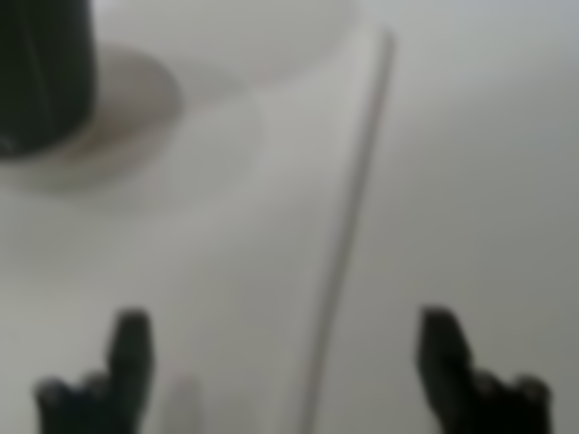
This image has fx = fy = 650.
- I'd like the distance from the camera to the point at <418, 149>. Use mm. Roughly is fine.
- roughly 273 mm
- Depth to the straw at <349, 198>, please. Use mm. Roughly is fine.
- roughly 255 mm
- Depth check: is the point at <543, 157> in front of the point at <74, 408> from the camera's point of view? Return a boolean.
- false
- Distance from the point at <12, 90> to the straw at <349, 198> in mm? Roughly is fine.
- roughly 130 mm
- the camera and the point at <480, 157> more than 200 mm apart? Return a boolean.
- true
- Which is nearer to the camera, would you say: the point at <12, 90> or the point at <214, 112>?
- the point at <12, 90>
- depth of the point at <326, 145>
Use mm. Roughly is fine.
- roughly 273 mm
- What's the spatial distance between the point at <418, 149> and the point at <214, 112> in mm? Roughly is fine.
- roughly 89 mm
